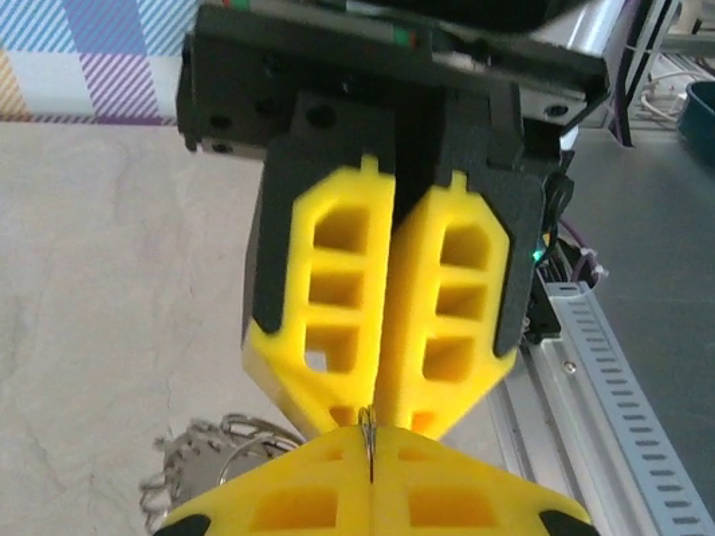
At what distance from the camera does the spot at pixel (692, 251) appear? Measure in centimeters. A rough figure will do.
55 cm

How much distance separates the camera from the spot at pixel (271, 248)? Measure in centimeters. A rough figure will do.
10 cm

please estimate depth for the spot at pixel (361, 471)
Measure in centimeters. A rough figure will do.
8 cm

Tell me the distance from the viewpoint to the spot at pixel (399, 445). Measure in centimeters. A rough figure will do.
8 cm

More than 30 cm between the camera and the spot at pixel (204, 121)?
no

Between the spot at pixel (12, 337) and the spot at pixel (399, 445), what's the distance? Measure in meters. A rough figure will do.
0.45 m

